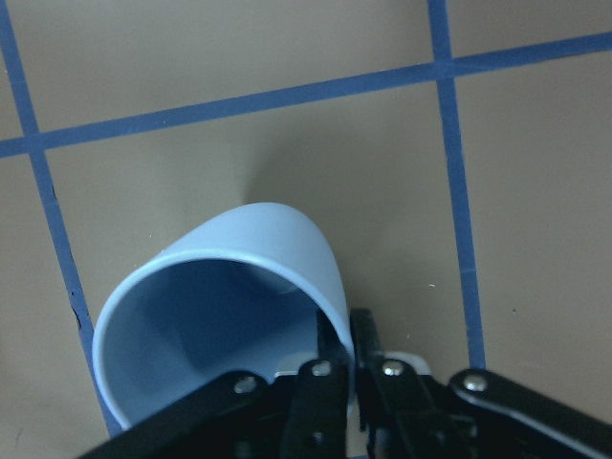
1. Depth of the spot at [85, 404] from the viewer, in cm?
29.2 cm
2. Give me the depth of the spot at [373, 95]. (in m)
0.247 m
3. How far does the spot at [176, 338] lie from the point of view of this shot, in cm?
17.8 cm
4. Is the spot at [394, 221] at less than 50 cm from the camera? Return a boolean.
True
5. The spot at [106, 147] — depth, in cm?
25.7 cm
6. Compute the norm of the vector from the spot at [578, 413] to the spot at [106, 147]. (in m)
0.254 m
